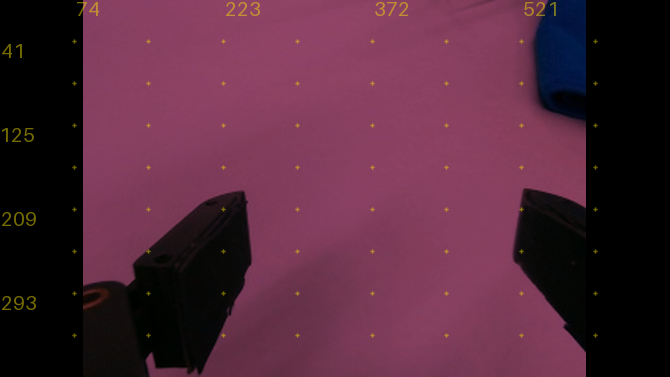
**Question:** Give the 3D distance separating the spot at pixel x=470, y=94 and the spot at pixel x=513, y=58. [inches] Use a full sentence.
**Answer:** The Euclidean distance from the spot at pixel x=470, y=94 to the spot at pixel x=513, y=58 measures 2.5 inches.

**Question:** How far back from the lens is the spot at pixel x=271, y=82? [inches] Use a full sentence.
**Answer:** From the viewpoint of this photo, the spot at pixel x=271, y=82 is 8.1 inches away.

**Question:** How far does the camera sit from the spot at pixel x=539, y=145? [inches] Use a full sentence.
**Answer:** The camera sees the spot at pixel x=539, y=145 at a depth of 7.9 inches.

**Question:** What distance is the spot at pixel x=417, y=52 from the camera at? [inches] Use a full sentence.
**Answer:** The range from the camera to the spot at pixel x=417, y=52 is 9.4 inches.

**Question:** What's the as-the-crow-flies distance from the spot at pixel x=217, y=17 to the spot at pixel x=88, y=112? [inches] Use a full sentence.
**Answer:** distance from the spot at pixel x=217, y=17 to the spot at pixel x=88, y=112 is roughly 4.2 inches

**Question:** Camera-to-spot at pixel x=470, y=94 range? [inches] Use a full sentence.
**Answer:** The depth of the spot at pixel x=470, y=94 is 8.6 inches.

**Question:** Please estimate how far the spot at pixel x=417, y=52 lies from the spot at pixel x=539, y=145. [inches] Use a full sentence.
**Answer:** The Euclidean distance from the spot at pixel x=417, y=52 to the spot at pixel x=539, y=145 measures 4.1 inches.

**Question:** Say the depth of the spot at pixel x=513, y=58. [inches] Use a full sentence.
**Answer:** The range from the camera to the spot at pixel x=513, y=58 is 9.8 inches.

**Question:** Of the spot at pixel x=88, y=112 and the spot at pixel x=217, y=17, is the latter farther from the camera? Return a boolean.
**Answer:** true

